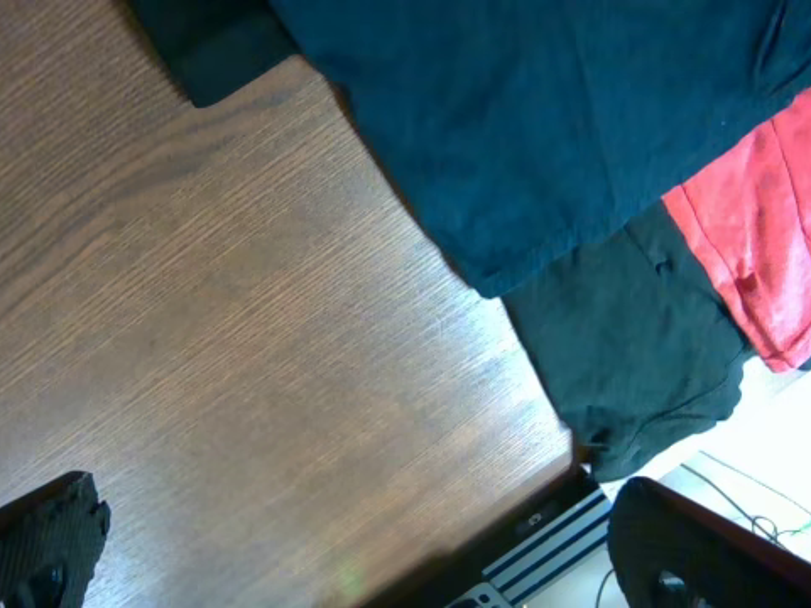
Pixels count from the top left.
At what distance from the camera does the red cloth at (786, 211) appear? 315 millimeters, roughly.
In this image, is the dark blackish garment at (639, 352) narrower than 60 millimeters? nope
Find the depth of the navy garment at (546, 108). That's 259 millimeters.
